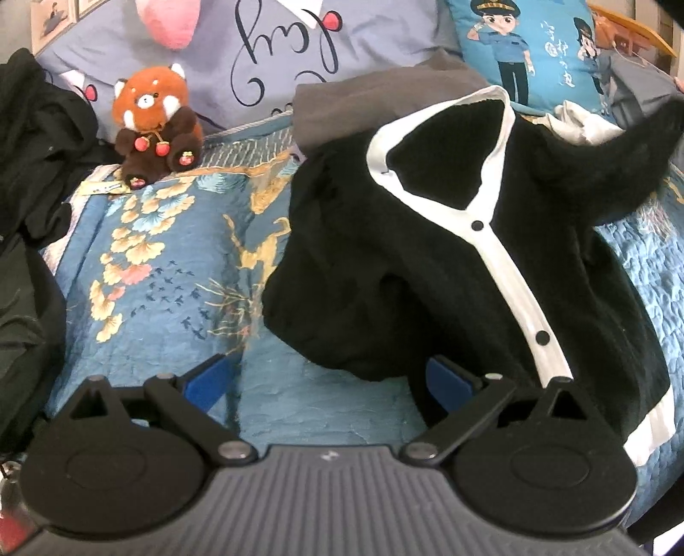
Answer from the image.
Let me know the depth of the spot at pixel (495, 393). 0.081 metres.
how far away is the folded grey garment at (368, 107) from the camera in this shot 0.347 metres.
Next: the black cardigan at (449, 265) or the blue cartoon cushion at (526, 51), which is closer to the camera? The black cardigan.
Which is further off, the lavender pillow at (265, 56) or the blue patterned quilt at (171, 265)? The lavender pillow.
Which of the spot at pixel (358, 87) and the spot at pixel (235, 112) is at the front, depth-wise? The spot at pixel (358, 87).
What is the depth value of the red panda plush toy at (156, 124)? 0.455 metres.
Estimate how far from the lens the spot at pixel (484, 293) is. 0.227 metres.
